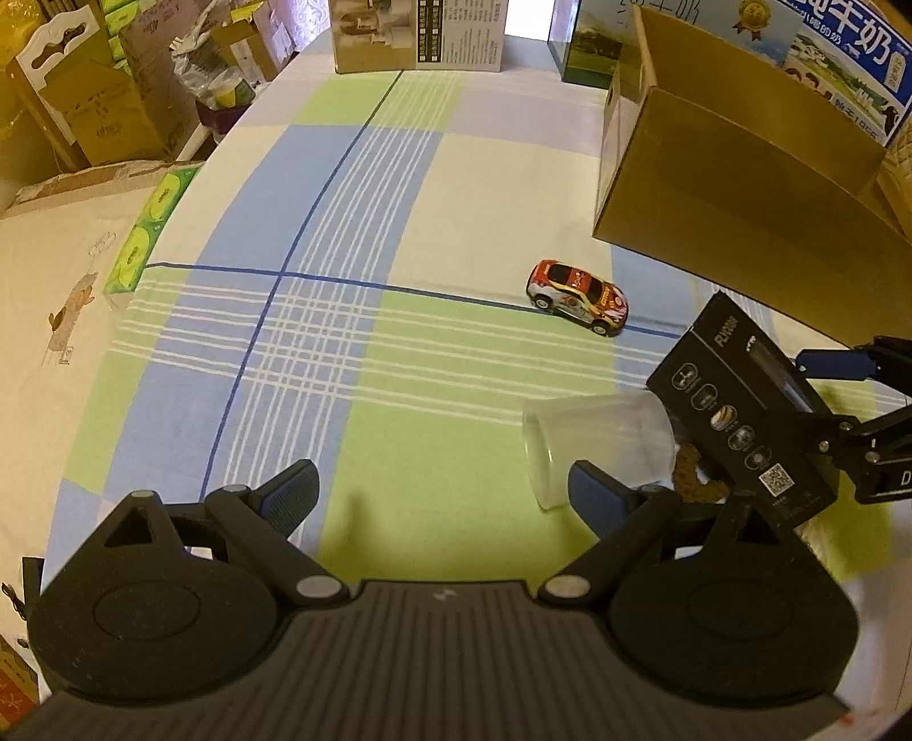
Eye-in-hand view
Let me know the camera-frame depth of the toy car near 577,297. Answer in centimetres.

23.7 cm

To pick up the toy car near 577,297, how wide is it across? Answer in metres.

0.029 m

